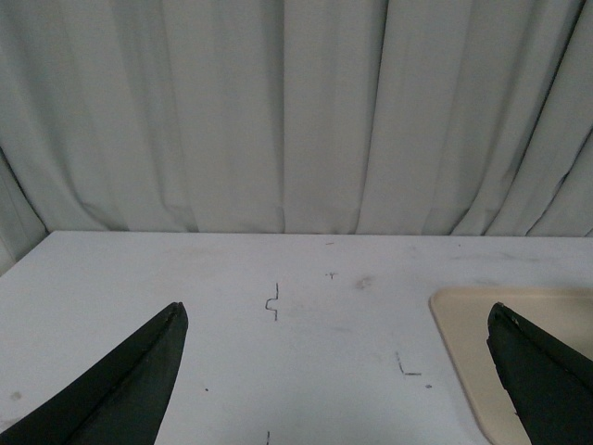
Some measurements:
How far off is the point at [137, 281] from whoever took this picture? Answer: 20 inches
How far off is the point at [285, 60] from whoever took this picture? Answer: 17 inches
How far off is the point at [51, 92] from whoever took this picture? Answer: 19 inches
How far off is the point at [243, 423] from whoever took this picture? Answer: 13 inches
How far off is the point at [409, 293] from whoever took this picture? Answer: 20 inches
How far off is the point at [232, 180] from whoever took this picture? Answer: 21 inches
